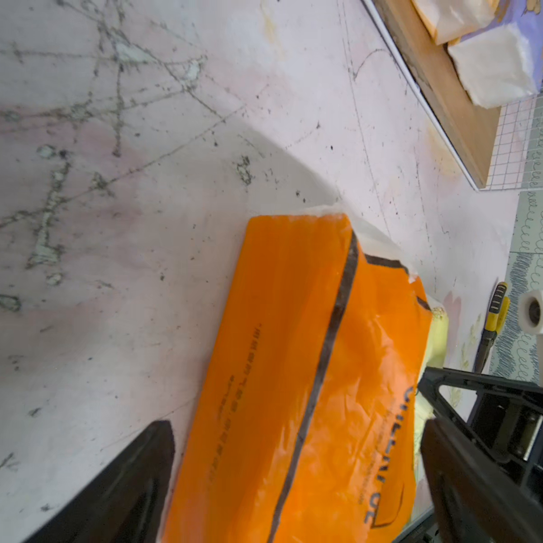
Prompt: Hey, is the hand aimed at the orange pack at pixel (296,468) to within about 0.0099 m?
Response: No

